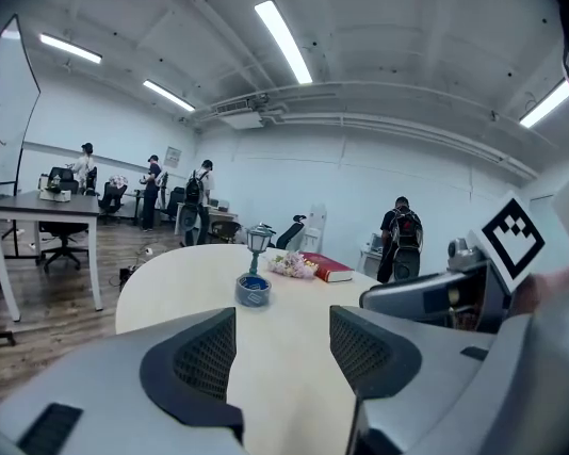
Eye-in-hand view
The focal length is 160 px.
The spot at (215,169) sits 4.31 metres from the camera.
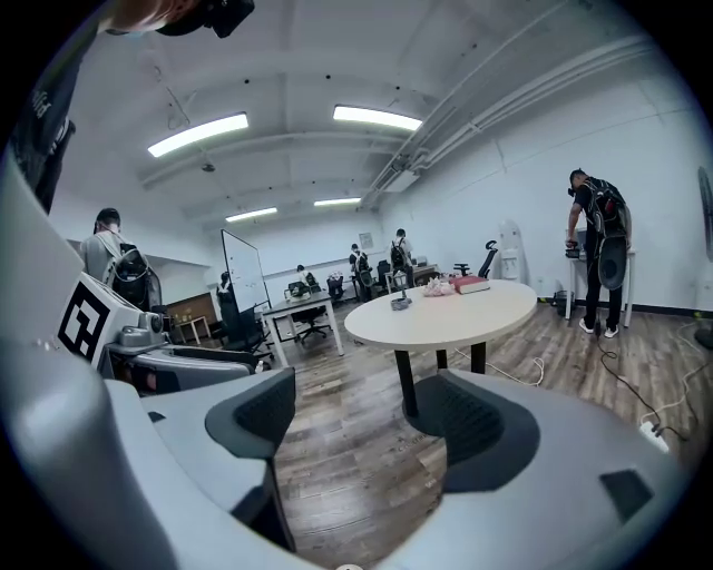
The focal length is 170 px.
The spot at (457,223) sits 3.16 metres from the camera.
